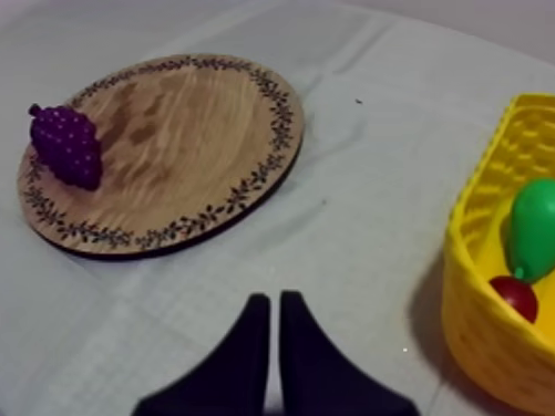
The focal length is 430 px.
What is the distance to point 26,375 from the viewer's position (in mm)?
263

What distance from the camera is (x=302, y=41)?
1.767 feet

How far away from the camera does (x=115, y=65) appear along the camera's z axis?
535 millimetres

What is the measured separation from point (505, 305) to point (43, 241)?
357mm

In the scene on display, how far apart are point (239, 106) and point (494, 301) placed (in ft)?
1.115

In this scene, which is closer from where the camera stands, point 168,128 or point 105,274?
point 105,274

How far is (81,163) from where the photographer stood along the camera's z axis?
36.9 centimetres

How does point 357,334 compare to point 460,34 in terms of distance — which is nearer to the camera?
point 357,334

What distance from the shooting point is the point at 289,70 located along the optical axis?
492mm

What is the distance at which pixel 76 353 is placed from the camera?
275 mm

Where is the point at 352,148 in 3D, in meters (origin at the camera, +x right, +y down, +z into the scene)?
(0.070, -0.055, 0.394)

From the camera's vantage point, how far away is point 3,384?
0.258 m

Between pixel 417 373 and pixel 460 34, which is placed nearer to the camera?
pixel 417 373

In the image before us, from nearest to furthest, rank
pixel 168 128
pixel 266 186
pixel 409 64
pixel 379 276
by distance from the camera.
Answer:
pixel 379 276
pixel 266 186
pixel 168 128
pixel 409 64

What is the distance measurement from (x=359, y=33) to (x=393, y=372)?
17.86 inches

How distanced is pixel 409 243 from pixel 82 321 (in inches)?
10.11

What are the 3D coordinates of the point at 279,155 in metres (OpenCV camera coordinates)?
(0.002, -0.046, 0.378)

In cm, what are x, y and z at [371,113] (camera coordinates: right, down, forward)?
(9.7, -9.8, 42.9)

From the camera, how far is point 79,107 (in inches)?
18.39

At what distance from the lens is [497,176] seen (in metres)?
0.282

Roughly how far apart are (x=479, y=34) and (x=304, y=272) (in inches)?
18.23

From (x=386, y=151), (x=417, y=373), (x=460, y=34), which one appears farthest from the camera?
(x=460, y=34)

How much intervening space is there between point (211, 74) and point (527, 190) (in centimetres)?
36.5
